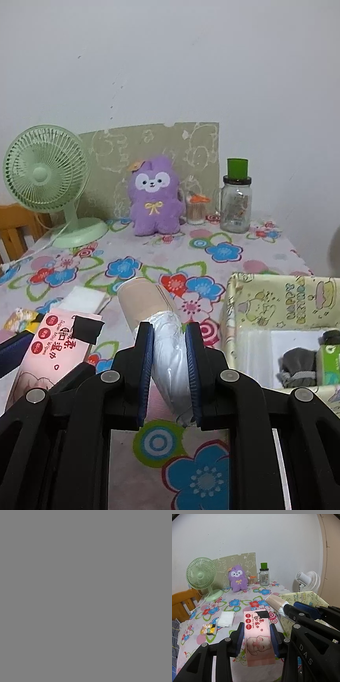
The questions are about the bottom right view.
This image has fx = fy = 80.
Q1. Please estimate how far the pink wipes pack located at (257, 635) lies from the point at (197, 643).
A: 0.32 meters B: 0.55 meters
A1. A

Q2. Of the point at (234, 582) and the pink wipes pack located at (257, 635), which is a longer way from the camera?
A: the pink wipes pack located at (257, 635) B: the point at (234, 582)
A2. B

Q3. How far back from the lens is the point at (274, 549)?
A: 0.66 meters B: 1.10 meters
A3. A

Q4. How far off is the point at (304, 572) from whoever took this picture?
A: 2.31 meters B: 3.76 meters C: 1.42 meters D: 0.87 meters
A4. D

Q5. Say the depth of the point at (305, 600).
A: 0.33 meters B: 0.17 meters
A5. A

